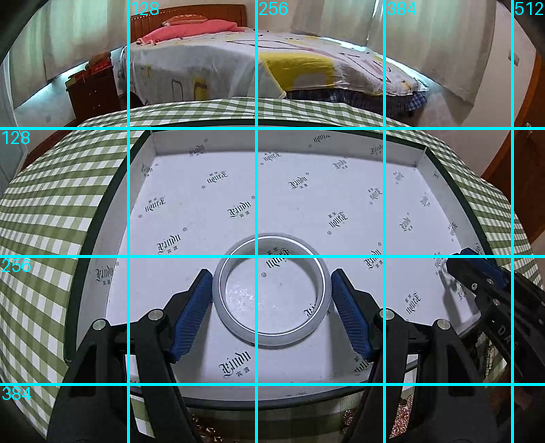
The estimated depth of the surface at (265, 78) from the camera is 32.4 centimeters.
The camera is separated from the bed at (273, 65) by 31.6 centimeters.
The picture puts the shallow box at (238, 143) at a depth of 20.1 centimeters.
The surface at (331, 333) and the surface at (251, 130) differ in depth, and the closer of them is the surface at (331, 333).
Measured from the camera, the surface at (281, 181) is 18.3 centimeters away.
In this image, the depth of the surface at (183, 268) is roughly 12.7 centimeters.
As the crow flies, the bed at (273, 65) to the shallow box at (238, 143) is 24.5 centimeters.
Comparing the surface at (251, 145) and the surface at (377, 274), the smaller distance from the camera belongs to the surface at (377, 274).
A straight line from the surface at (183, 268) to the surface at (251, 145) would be 13.7 centimeters long.
